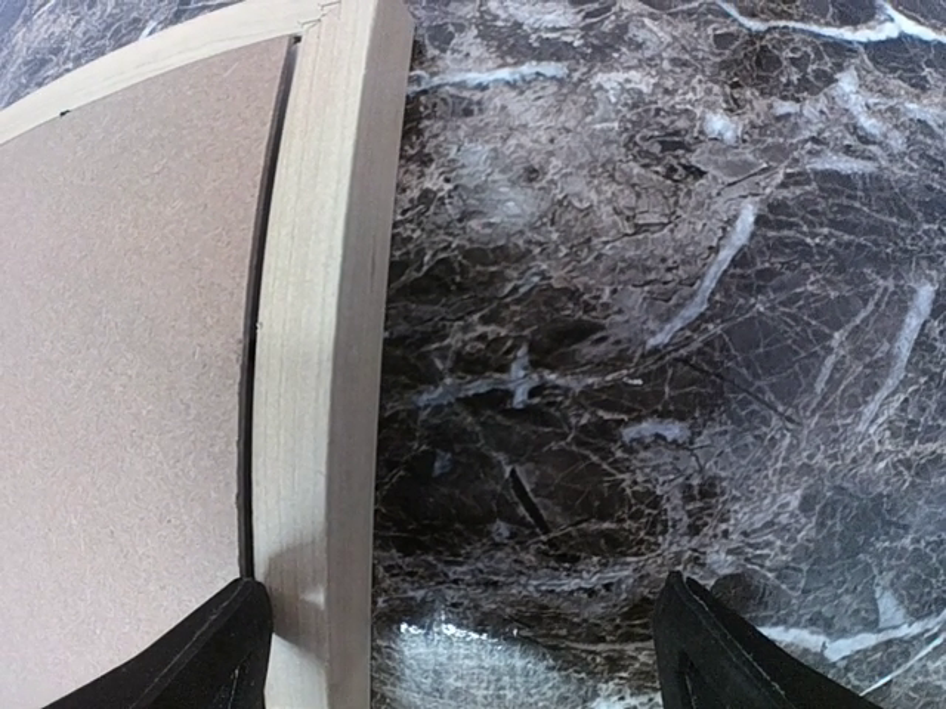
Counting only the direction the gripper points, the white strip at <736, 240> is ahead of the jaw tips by 3.8 centimeters.
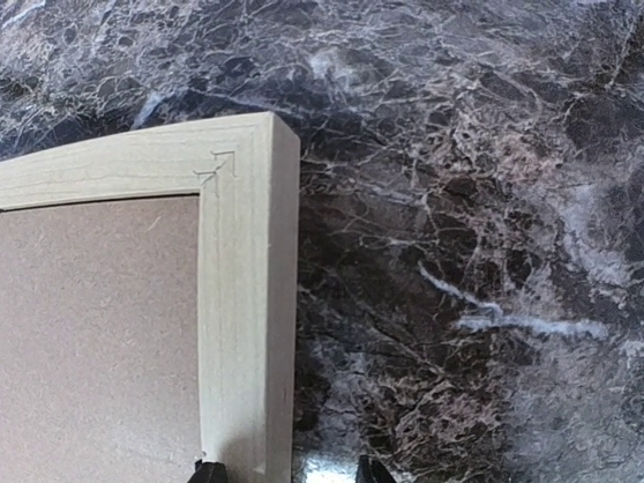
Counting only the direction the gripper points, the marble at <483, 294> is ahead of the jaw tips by 2.4 centimeters.
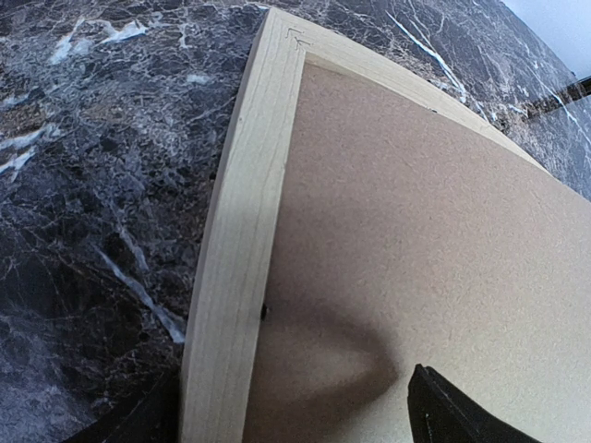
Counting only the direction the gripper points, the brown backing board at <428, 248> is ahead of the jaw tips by 4.9 centimeters.
